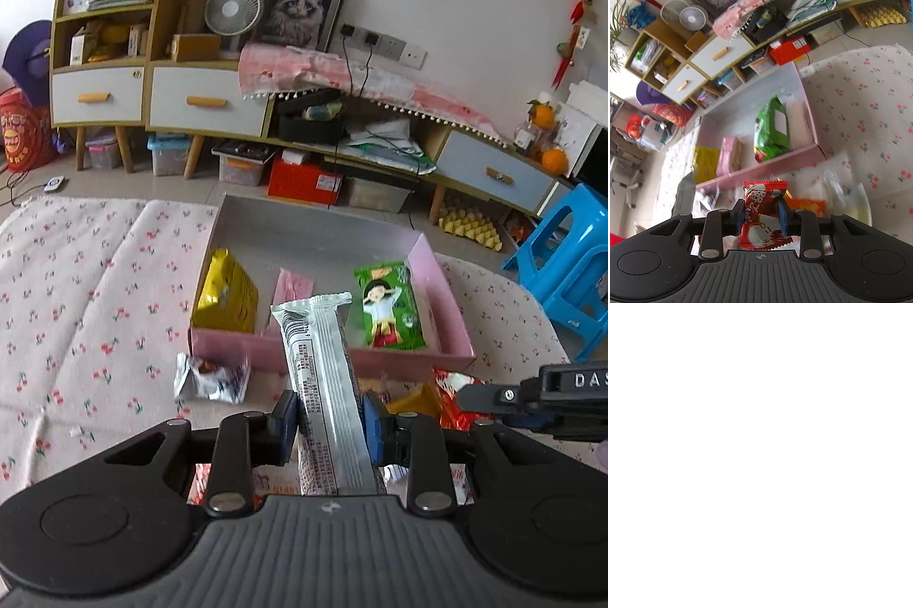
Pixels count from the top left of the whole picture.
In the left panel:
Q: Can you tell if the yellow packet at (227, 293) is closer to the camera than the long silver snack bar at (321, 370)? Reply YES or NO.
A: NO
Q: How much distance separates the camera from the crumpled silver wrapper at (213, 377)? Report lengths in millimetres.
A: 248 mm
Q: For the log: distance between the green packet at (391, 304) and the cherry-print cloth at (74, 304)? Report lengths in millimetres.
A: 296 mm
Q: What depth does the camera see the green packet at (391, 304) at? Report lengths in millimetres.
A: 303 mm
